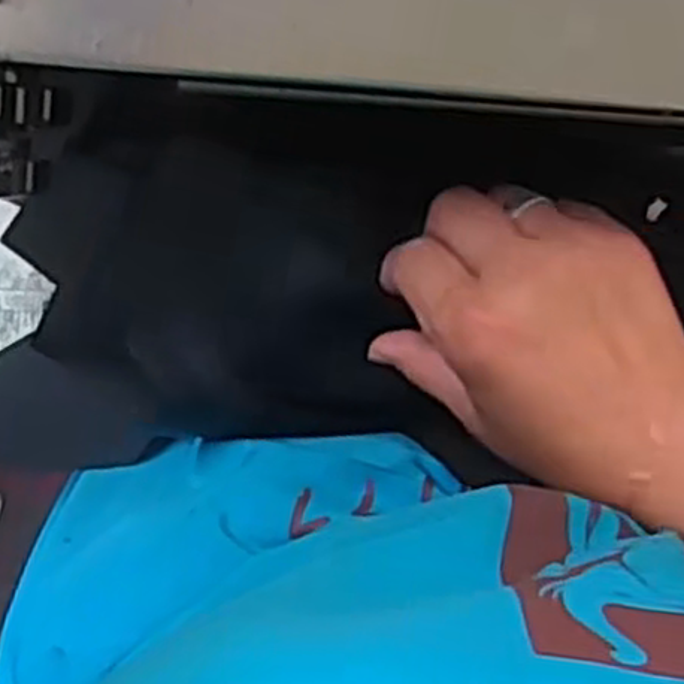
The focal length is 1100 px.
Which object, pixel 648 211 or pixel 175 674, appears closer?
pixel 175 674

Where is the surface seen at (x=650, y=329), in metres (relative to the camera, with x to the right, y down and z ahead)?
(0.101, -0.004, 0.356)

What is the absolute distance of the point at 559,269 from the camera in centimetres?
34.7

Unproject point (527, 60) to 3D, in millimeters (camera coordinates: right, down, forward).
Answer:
(110, -167, 641)

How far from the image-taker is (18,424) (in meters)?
0.536

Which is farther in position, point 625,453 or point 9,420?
point 9,420

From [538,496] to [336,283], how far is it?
0.147 meters

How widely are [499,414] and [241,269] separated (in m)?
0.128

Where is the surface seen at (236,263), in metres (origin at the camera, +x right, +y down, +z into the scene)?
(-0.041, -0.031, 0.428)

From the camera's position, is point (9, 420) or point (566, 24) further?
point (566, 24)

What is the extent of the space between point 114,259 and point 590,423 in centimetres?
22.5

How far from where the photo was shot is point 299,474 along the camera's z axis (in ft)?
1.330

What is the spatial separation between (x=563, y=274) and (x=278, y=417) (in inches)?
5.40

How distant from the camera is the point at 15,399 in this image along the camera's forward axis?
1.746ft

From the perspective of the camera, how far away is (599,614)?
0.224 metres

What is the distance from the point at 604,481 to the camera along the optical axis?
1.139 feet

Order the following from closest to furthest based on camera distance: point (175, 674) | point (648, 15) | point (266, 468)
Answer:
point (175, 674), point (266, 468), point (648, 15)

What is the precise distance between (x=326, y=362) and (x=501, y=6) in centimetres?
31.1

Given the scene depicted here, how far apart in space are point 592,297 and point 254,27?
13.95 inches

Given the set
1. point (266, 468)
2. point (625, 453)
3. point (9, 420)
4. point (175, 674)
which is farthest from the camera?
point (9, 420)

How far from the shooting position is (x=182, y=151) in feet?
1.413

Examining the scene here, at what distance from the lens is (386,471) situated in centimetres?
39.6

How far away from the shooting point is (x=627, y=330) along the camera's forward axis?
35.2cm
